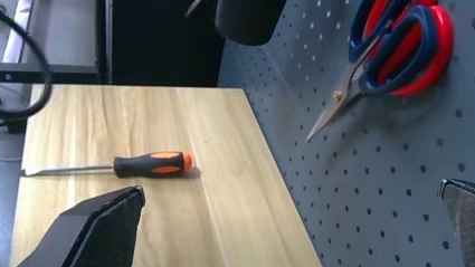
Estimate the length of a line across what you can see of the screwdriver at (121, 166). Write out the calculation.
True size ~ 17.8 cm
Endpoints: (21, 175), (193, 161)
Apparent size = sqrt((193 - 21)**2 + (175 - 161)**2) = 173 px
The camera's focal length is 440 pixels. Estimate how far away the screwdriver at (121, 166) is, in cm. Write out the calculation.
Depth = focal length * true size / apparent size = 440 * 17.8 / 173 = 45.3 cm
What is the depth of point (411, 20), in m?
0.27
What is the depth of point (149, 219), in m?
0.44
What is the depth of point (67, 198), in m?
0.44
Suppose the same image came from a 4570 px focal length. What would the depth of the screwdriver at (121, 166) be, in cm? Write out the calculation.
Depth = focal length * true size / apparent size = 4570 * 17.8 / 173 = 470.2 cm
